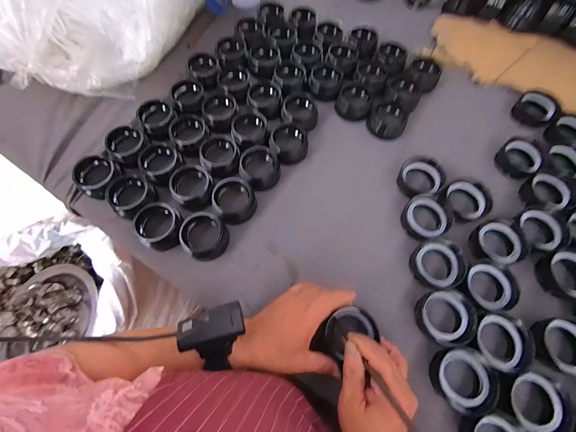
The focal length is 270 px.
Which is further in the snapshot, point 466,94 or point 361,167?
point 466,94

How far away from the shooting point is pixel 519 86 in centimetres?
53.0

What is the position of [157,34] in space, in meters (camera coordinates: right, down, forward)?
(-0.228, -0.315, 0.468)

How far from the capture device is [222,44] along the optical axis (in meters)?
0.55

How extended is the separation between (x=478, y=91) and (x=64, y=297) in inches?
46.40

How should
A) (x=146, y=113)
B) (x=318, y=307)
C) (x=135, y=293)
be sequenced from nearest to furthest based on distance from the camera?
1. (x=318, y=307)
2. (x=146, y=113)
3. (x=135, y=293)

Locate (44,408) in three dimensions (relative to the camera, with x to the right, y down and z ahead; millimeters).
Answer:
(-167, 132, 184)

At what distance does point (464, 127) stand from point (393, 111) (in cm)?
14.9

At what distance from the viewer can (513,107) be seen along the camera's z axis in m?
0.52

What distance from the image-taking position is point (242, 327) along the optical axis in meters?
0.29

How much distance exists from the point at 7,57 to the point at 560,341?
0.93 metres

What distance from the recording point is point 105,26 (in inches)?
14.47

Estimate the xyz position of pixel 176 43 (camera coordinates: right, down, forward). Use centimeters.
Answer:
(-22.6, -34.8, 54.3)

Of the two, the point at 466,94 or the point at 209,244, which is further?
the point at 466,94

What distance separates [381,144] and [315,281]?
278 mm

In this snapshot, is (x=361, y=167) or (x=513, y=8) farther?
(x=513, y=8)

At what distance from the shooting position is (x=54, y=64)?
0.49m

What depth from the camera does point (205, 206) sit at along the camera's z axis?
423 mm

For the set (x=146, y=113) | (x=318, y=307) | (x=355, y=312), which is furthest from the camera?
(x=146, y=113)

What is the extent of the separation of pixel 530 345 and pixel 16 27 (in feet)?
2.80

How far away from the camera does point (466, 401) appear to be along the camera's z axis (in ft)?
1.08

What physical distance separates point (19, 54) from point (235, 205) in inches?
16.81

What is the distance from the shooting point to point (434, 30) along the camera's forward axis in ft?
1.91
